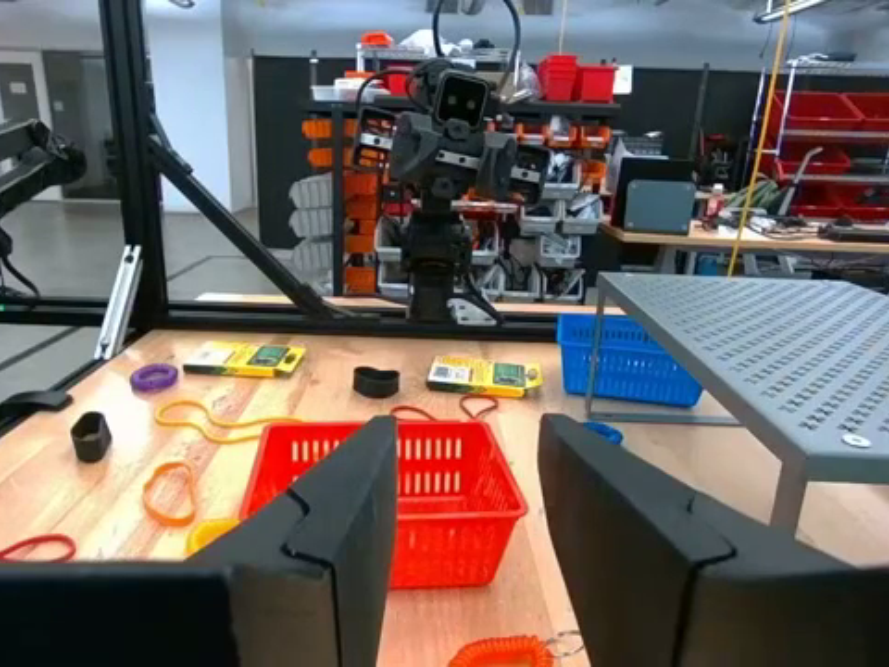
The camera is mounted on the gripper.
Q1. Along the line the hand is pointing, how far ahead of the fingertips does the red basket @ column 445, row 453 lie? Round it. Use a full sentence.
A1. Looking down the gripper's axis, the fingertips are behind the red basket @ column 445, row 453 by 27 centimetres.

